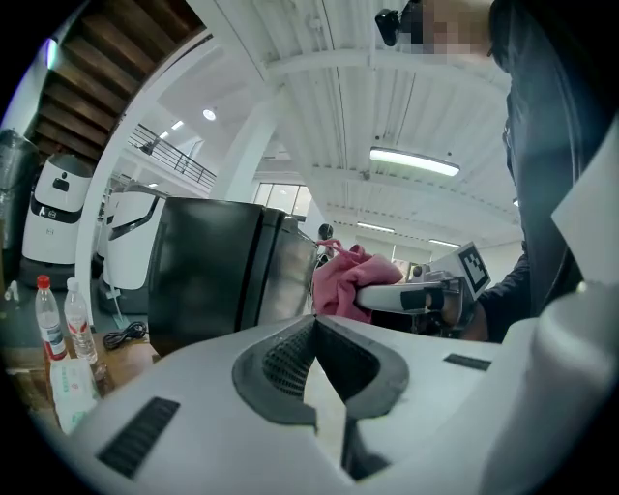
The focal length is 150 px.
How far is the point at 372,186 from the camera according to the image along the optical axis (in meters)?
2.81

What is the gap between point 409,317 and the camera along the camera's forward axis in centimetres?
15.6

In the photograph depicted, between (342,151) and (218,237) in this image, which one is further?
(342,151)

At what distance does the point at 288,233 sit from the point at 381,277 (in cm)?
17.5

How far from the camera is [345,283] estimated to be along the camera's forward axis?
0.520ft

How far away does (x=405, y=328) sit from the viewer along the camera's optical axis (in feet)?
0.51

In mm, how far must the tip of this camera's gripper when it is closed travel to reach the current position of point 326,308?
69

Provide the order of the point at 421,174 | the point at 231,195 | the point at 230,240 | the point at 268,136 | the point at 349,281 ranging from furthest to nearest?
1. the point at 421,174
2. the point at 268,136
3. the point at 231,195
4. the point at 230,240
5. the point at 349,281

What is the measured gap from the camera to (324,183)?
3248 mm

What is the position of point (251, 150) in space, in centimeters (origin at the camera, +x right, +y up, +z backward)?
(-55.4, 85.1, -113.5)

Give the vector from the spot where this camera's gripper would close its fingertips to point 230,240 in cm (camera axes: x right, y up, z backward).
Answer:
(-15.3, 6.0, -12.8)

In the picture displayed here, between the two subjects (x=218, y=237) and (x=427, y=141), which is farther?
(x=427, y=141)

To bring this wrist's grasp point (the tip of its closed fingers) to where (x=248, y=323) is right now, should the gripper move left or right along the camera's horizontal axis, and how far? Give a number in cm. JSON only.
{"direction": "left", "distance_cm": 11.9}

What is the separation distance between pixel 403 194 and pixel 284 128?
2.61 meters

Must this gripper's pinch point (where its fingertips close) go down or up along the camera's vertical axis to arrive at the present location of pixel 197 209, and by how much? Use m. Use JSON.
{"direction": "up", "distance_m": 0.129}

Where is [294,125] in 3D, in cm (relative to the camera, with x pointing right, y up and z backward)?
(-25.0, 160.0, -163.7)

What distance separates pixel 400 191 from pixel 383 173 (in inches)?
26.81

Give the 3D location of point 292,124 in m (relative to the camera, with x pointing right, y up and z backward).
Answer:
(-0.271, 1.581, -1.598)

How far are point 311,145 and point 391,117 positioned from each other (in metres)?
1.28

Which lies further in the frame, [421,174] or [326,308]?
[421,174]

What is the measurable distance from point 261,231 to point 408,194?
337.7cm

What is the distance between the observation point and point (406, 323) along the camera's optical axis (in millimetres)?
156

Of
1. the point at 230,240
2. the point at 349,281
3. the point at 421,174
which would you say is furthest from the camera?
the point at 421,174

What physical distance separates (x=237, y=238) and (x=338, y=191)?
11.787 ft

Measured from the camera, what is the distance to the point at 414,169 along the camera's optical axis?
1.95 m

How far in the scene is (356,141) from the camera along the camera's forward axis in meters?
1.82

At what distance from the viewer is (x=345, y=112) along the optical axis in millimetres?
1392
